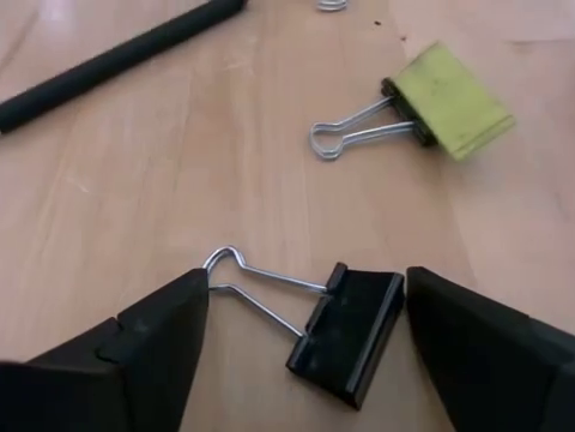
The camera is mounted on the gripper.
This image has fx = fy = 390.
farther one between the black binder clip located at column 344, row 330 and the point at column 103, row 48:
point at column 103, row 48
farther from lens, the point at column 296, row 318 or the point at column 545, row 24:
point at column 545, row 24
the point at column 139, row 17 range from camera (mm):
139
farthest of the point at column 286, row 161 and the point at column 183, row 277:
point at column 286, row 161
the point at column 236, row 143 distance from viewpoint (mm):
109
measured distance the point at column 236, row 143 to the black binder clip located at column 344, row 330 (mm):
59
